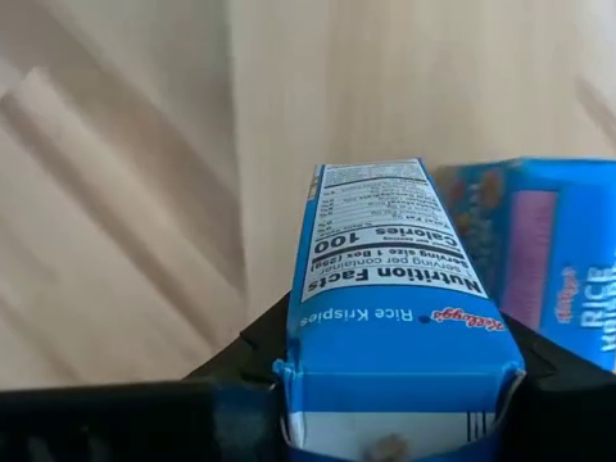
### Please tell me the depth of the point at <438, 227> as seen from the camera. A rough figure will do. Say it as you would aloud.
nine centimetres

### what's the real distance the blue cereal box @ <393, 282> to the point at <597, 367>
A rough figure will do. Say it as you would aloud.
three centimetres

### distance from the point at <181, 231> to the point at <429, 435>? A rough figure will do. Say it as you would aloud.
twenty-seven centimetres

### Depth-wise, the point at <429, 435> or the point at <537, 81>: which comes first?
the point at <429, 435>

### Compare the point at <597, 367> with the point at <131, 322>: which one is closer to the camera?
the point at <597, 367>

### Quick sanity check: the blue cereal box @ <393, 282> more than 20 centimetres out from the camera?
no

### I'm trying to figure out if the point at <181, 231> or the point at <481, 180> is closer to the camera. Which?
the point at <481, 180>

